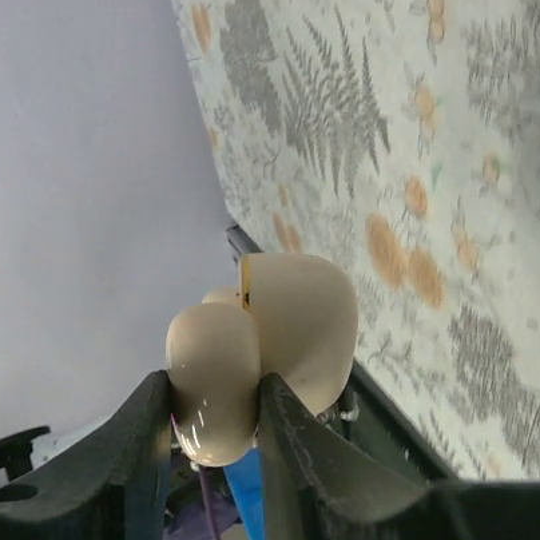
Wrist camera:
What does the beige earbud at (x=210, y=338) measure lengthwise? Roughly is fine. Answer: Approx. 4 cm.
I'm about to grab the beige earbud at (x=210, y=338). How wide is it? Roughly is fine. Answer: Approx. 2 cm.
